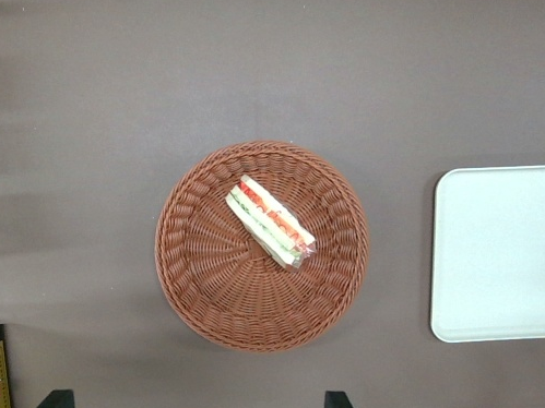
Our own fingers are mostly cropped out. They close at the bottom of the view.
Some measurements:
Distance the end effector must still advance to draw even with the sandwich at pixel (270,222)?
383 mm more.
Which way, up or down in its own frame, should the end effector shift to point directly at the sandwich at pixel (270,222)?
You'd move up.
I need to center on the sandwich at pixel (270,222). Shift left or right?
Right, judging by the image.
